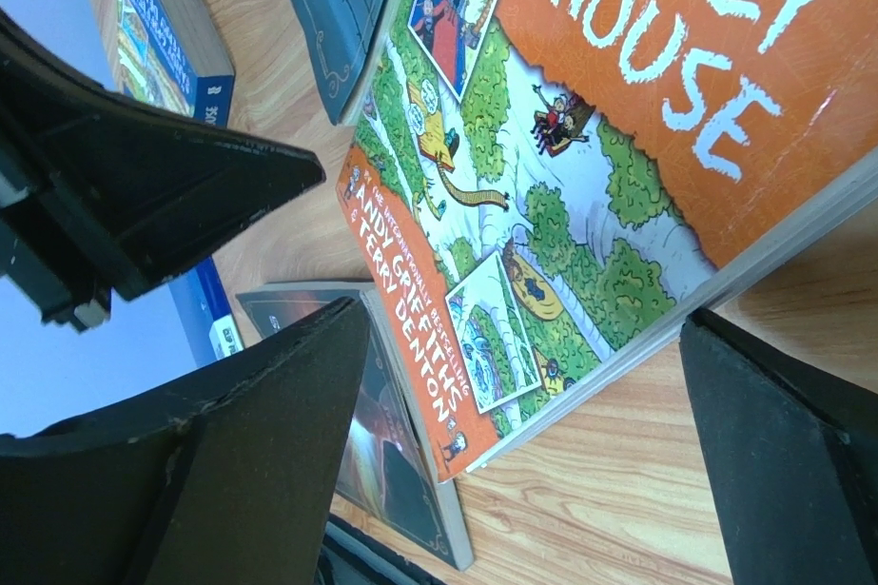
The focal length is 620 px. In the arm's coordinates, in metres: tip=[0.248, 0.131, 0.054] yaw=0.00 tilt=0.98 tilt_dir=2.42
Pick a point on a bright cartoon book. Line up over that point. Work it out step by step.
Bright cartoon book: at (670, 78)
Where the gripper would land: (562, 306)
Offset right in the image ≈ 0.030 m
Offset up in the image ≈ 0.057 m
Image right, in the arm's axes = (cos(yaw), sin(yaw)) = (cos(0.00), sin(0.00)) = (1.000, 0.000)
Image up, in the arm's axes = (-sin(yaw), cos(yaw)) = (0.000, 1.000)
Move = offset right × image right + offset up × image up = 0.030 × (1.000, 0.000) + 0.057 × (0.000, 1.000) = (0.030, 0.057) m
Target = tip + move = (0.248, 0.131) + (0.030, 0.057) = (0.278, 0.188) m
Distance to move = √(0.030² + 0.057²) = 0.064 m
Lined up before the move (within 0.02 m)? 0.064 ≥ 0.02, so no
